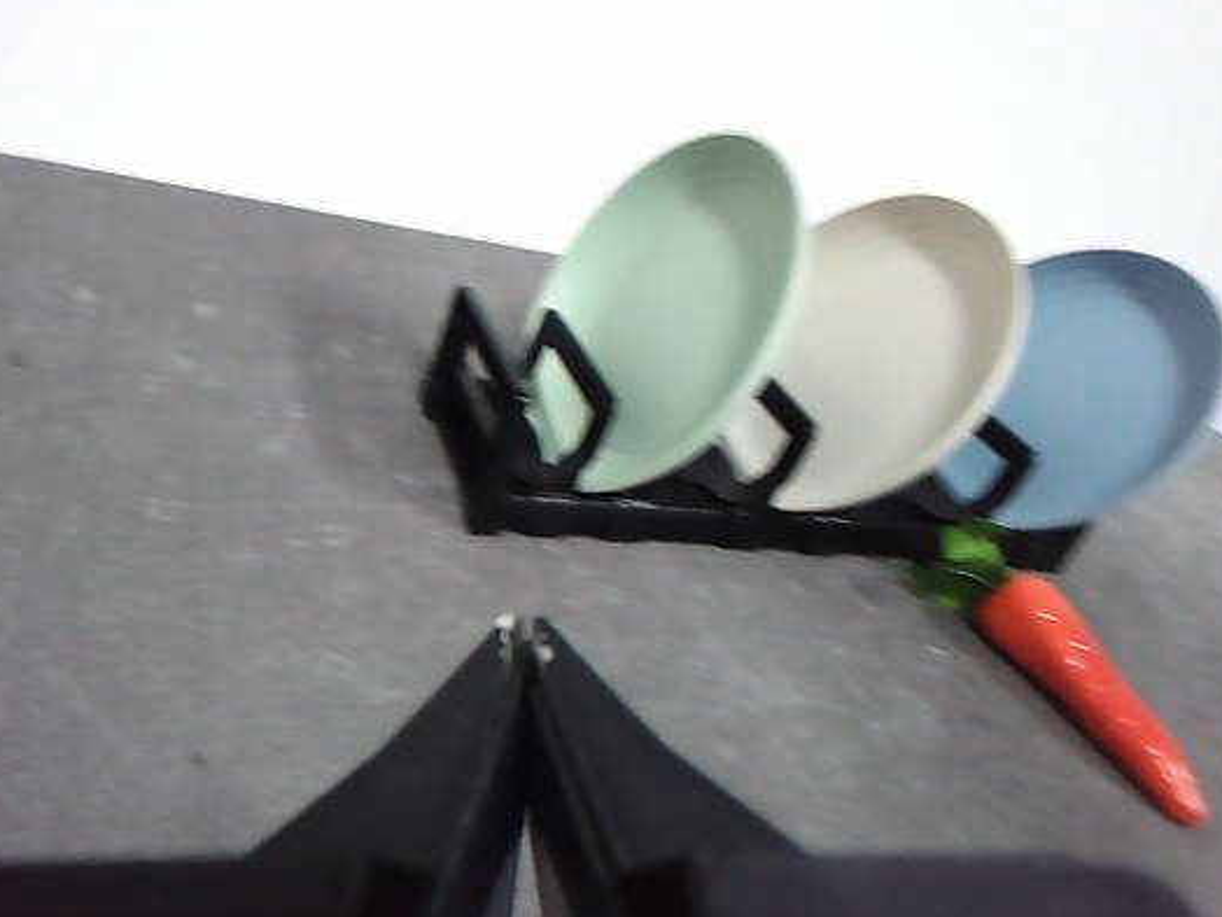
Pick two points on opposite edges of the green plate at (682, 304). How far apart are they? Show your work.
Physical span ≈ 18.7 cm
Opposite edges: (543, 456), (786, 169)
Apparent span = √((786 − 543)² + (456 − 169)²) = 376 px
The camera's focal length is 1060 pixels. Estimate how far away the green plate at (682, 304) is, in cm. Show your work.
Distance = focal length × physical span / apparent span = 1060 × 18.7 / 376 = 52.7 cm
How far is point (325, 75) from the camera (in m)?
0.763
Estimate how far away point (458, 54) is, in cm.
78.3
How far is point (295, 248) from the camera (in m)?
0.740
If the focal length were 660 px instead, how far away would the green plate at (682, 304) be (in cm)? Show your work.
Distance = focal length × physical span / apparent span = 660 × 18.7 / 376 = 32.8 cm
